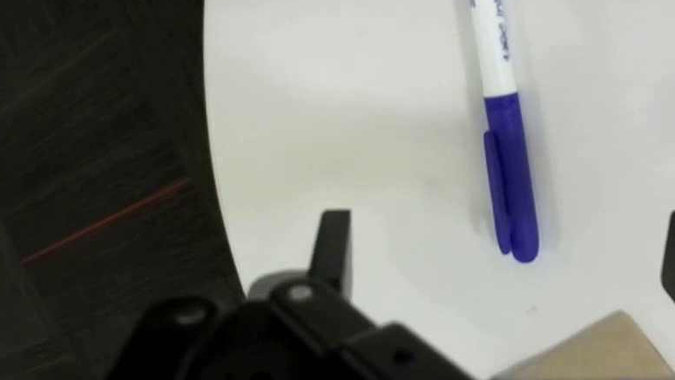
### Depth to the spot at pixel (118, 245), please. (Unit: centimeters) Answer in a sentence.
The z-distance from the camera to the spot at pixel (118, 245) is 162 cm.

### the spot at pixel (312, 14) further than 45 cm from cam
No

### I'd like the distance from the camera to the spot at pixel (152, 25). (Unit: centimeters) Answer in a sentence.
The picture puts the spot at pixel (152, 25) at a depth of 137 cm.

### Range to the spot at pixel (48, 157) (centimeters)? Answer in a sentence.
The estimated depth of the spot at pixel (48, 157) from the camera is 165 cm.

